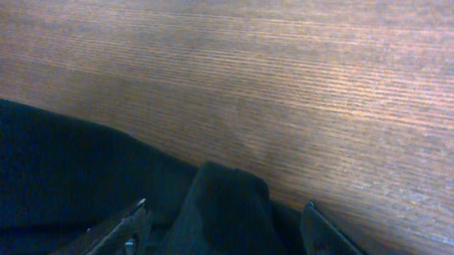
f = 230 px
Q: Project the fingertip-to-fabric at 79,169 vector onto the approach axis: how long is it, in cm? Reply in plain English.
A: Depth-wise, along the approach, the fabric at 79,169 lies in front of the fingers by 3.0 cm.
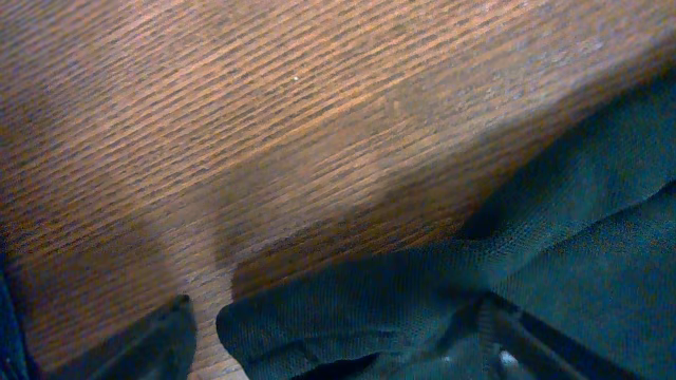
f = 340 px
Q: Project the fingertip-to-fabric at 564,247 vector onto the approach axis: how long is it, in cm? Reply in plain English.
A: Depth-wise, along the approach, the fabric at 564,247 lies in front of the fingers by 0.7 cm.
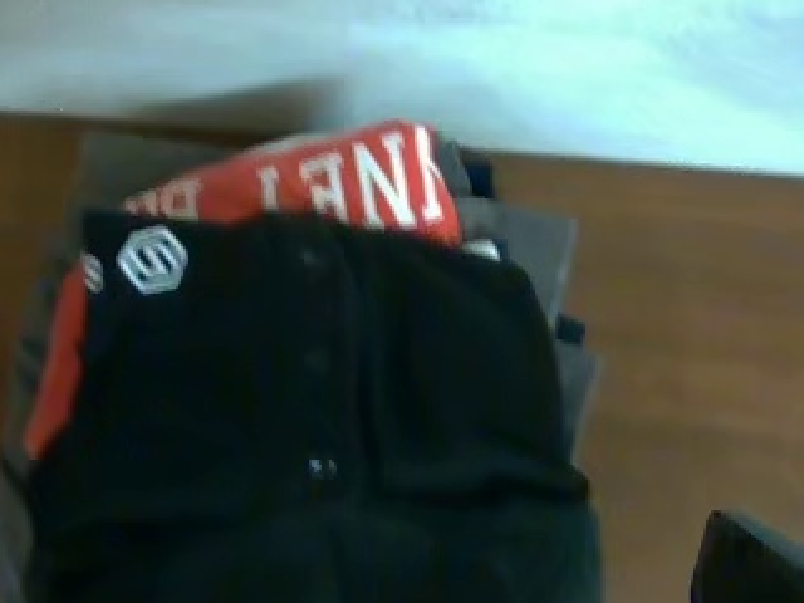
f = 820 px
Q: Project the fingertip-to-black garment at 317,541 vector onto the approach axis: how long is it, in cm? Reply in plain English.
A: Depth-wise, along the approach, the black garment at 317,541 lies in front of the fingers by 13.0 cm.
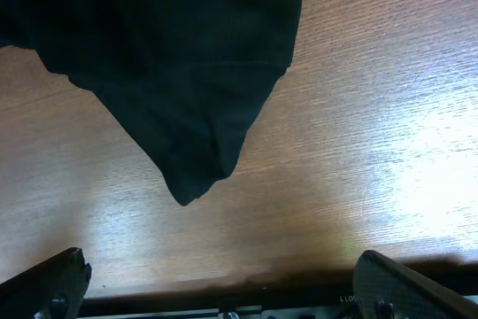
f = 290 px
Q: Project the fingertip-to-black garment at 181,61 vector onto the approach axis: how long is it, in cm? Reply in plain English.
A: Depth-wise, along the approach, the black garment at 181,61 lies in front of the fingers by 13.8 cm.
